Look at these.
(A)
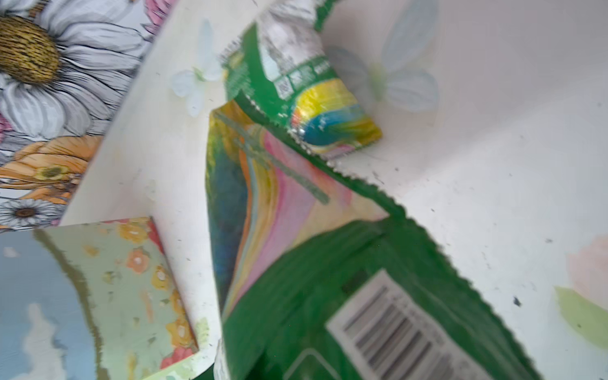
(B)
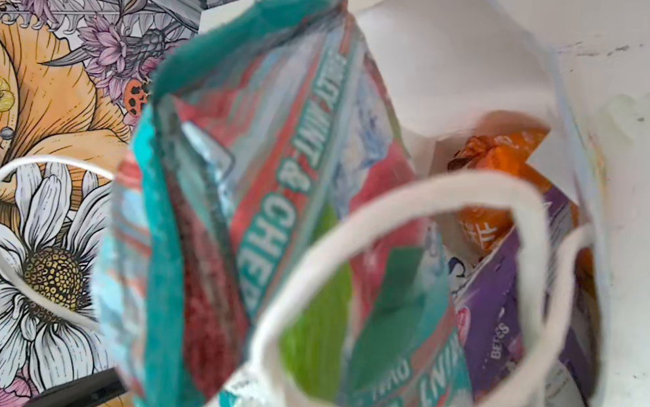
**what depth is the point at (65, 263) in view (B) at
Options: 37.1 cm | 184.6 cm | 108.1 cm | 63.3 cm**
63.3 cm

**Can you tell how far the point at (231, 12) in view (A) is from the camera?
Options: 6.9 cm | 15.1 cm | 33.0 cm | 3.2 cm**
33.0 cm

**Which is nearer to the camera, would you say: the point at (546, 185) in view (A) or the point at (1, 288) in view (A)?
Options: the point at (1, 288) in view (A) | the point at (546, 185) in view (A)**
the point at (546, 185) in view (A)

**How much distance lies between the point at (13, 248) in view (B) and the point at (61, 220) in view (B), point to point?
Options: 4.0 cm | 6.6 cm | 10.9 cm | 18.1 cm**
6.6 cm

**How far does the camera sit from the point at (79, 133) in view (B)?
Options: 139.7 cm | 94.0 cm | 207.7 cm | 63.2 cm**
63.2 cm

